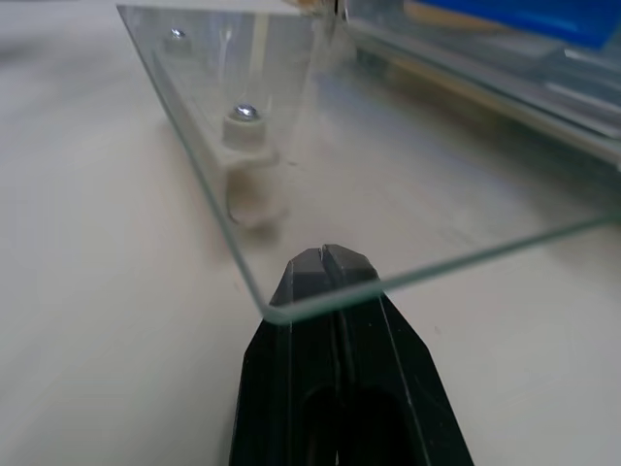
How much distance separates the camera from the spot at x=319, y=251, in cm?

8.9 centimeters.

Tell me the distance between the camera and the spot at x=246, y=375. [cm]

6.1 centimeters.

Does the camera see the spot at x=413, y=383 at a greater distance than the spot at x=292, y=263?

No.

Is the spot at x=265, y=353 more than 4 centimeters from where the picture was taken?

Yes.

What's the depth of the spot at x=337, y=384 in this frame, in cm?

6.0 centimeters.

Depth to the spot at x=364, y=314, please. [cm]

6.9 centimeters.

